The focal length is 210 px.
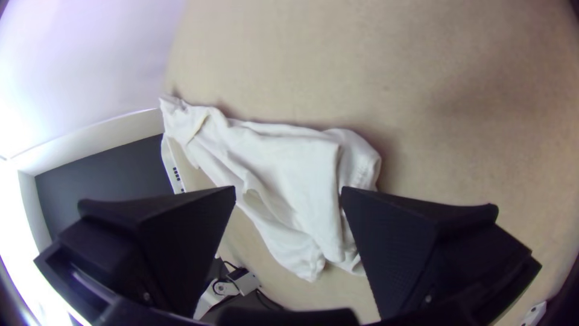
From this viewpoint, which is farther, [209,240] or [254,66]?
[254,66]

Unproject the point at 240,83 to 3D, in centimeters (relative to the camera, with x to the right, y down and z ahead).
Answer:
(-6.6, -7.2, 26.3)

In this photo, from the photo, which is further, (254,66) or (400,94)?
(254,66)

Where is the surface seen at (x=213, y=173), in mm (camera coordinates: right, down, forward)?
(-124, 57, 316)

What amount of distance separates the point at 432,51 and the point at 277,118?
16.8 centimetres

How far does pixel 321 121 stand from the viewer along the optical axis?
18.6 centimetres

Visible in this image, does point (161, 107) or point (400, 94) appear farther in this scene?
point (161, 107)

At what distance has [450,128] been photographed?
10.8 cm

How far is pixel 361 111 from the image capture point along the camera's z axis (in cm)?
15.5

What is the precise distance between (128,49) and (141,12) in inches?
6.70

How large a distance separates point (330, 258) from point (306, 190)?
0.068 m

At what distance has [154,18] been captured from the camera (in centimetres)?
44.6

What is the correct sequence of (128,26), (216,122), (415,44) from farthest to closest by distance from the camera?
(128,26) > (216,122) > (415,44)

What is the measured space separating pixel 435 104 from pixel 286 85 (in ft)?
0.461

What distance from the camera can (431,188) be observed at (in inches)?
4.94

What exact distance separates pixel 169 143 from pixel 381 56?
788 millimetres

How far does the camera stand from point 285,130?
0.215 meters

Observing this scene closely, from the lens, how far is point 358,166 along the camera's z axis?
14.8cm

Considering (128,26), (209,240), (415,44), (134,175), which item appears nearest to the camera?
(209,240)

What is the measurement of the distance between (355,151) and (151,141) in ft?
5.748

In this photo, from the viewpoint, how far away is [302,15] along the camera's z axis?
0.166 m

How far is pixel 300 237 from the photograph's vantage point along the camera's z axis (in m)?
0.217

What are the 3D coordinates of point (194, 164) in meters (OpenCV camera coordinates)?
(-0.229, 0.063, 0.458)
